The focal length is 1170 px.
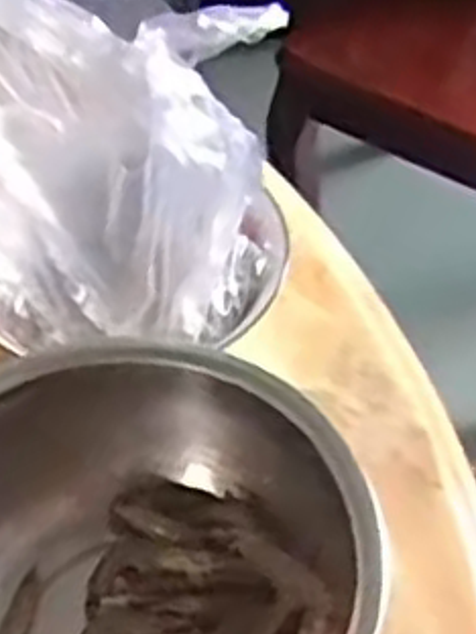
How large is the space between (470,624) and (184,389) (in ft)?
0.540

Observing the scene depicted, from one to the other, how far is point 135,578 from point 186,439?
6.6cm

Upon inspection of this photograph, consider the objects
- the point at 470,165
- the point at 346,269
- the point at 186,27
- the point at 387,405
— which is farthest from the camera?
the point at 470,165

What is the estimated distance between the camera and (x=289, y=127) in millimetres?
1516

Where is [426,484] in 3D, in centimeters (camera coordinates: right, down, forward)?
(9.3, 8.2, 57.8)

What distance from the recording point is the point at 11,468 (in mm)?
521

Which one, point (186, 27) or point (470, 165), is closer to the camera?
point (186, 27)

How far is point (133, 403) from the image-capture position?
531 millimetres

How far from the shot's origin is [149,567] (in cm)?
53.5

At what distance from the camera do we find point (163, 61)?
465 mm

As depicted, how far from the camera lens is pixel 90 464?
0.533 meters

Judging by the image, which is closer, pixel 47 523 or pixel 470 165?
pixel 47 523

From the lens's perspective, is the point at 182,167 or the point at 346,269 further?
the point at 346,269

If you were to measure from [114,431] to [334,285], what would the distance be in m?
0.186

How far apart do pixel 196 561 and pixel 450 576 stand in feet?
0.384

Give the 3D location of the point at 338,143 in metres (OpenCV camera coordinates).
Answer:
(0.129, -0.222, 1.488)

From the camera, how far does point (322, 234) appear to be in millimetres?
694

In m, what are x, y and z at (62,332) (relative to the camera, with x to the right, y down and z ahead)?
(-0.084, 0.007, 0.557)

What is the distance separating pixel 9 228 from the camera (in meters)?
0.538

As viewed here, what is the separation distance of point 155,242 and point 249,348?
0.123 meters

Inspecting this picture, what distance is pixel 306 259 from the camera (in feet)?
2.206

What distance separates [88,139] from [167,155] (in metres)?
0.052

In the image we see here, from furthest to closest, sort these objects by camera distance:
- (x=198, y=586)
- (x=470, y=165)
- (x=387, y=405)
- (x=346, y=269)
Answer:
1. (x=470, y=165)
2. (x=346, y=269)
3. (x=387, y=405)
4. (x=198, y=586)
